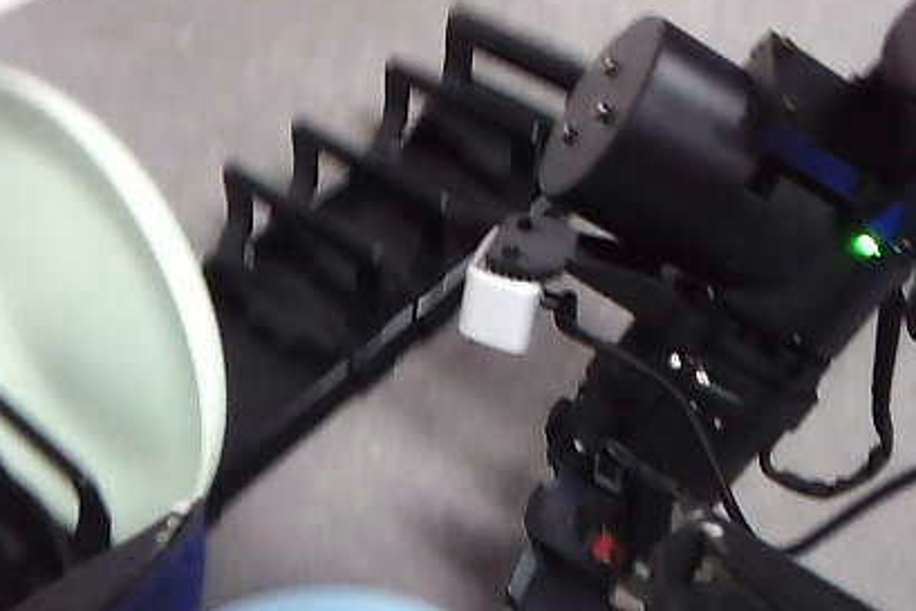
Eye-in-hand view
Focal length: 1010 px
Input: Looking across the image horizontally, which side of the green plate at (59, 283) are the gripper fingers on?
Output: Right
Input: Assess: does a 40 centimetres forward motion of the gripper take the fingertips past the green plate at (59, 283)? True or false?
Output: True
